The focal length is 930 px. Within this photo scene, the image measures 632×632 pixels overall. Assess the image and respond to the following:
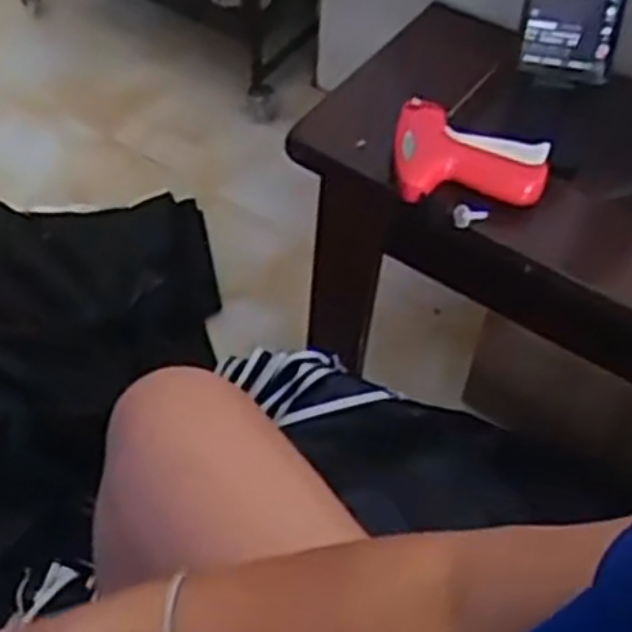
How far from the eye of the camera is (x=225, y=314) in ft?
4.156

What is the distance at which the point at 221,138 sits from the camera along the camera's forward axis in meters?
1.449

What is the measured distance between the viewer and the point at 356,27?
152.1 cm

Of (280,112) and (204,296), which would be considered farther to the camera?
(280,112)

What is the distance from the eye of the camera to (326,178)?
2.625 ft

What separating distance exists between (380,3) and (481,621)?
1.206 m

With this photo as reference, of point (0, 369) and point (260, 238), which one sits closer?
point (0, 369)

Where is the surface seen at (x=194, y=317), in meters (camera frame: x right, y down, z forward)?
(-0.164, 0.003, 1.250)

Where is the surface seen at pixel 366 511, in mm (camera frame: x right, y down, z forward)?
(51, 199, 938)

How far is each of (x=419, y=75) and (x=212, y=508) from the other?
0.406 m

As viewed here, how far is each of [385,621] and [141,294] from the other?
785mm

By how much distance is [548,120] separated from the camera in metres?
0.825

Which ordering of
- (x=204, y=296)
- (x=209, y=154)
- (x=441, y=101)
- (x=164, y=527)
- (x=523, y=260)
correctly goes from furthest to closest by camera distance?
(x=209, y=154) > (x=204, y=296) > (x=441, y=101) > (x=523, y=260) > (x=164, y=527)

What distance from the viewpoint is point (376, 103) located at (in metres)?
0.797

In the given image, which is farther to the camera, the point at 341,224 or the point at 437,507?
the point at 437,507

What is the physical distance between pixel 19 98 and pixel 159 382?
1.027 m

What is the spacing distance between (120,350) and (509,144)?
56.5 cm

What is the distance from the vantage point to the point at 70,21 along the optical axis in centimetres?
172.9

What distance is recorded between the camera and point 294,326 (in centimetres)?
123.6

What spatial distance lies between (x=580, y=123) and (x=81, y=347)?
2.029ft

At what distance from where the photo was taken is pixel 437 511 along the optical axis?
93.9 cm

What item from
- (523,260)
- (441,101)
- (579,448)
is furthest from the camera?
(579,448)

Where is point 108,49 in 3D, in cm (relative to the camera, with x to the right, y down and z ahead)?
(-36.3, -46.1, 166.3)
